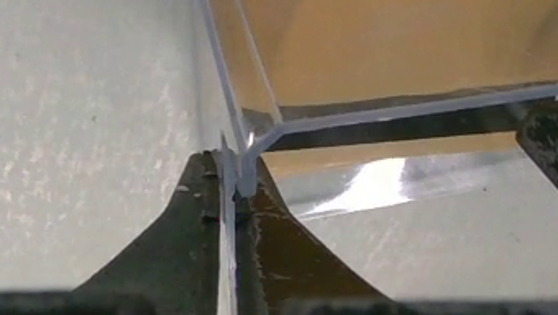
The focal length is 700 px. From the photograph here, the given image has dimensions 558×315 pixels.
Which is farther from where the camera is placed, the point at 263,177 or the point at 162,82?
the point at 162,82

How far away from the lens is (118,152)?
17.0cm

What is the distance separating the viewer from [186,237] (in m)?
0.102

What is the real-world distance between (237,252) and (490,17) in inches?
3.66

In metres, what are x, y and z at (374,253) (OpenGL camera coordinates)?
(0.030, -0.030, -0.228)

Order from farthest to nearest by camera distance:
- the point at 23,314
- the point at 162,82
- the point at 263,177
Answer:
the point at 162,82 → the point at 263,177 → the point at 23,314

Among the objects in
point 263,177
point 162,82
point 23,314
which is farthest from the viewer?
point 162,82

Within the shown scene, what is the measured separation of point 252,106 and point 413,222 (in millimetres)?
92

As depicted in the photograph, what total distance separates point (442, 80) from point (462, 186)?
62mm

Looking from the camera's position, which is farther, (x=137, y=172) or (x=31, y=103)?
(x=137, y=172)

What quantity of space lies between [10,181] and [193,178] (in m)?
0.059

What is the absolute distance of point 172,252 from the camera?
0.315ft

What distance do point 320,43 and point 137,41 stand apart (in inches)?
1.56

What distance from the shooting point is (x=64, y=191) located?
175 millimetres

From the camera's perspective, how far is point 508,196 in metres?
0.225

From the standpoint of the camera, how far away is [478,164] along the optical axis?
0.209 meters

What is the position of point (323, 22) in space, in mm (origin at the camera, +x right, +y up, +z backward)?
(9, 29, -148)

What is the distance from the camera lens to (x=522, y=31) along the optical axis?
6.44 inches

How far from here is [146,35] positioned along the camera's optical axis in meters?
0.149

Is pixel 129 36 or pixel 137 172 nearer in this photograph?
pixel 129 36

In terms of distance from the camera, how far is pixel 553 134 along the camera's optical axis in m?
0.160

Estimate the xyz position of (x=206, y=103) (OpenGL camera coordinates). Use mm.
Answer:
(-18, 13, -167)
